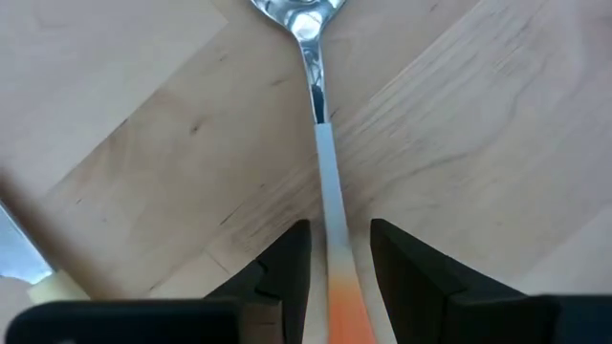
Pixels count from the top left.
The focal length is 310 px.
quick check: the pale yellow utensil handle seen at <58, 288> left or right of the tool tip Left
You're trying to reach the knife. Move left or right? Left
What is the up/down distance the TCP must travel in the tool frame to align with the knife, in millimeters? 6 mm down
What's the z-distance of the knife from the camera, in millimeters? 98 mm
